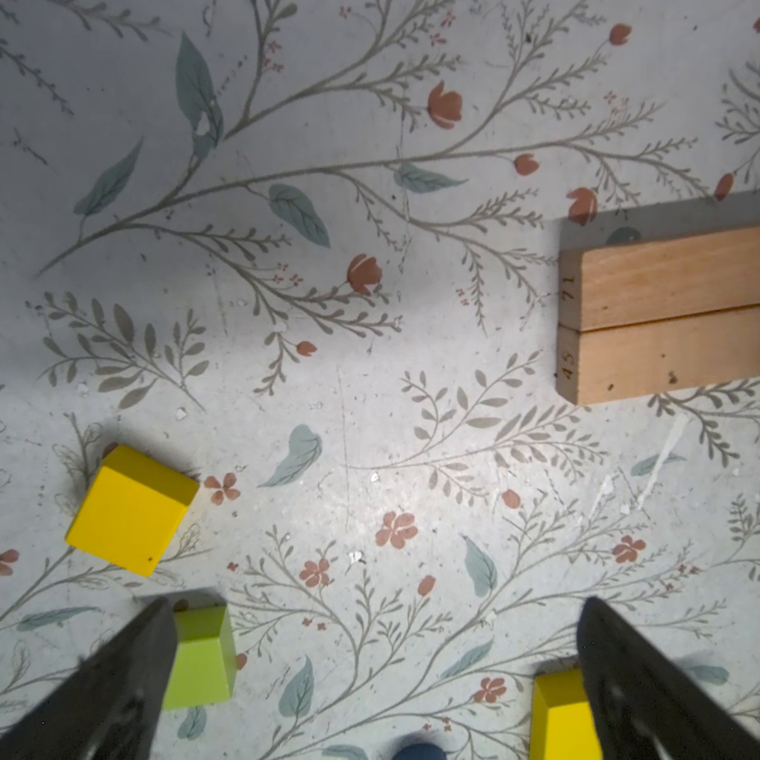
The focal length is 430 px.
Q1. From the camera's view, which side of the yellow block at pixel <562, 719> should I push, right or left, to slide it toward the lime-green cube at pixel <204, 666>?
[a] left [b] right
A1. [b]

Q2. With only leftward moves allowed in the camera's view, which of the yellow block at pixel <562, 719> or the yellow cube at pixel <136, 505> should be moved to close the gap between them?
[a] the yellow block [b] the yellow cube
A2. [a]

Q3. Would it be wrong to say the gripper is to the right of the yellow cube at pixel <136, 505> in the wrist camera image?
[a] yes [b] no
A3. [b]

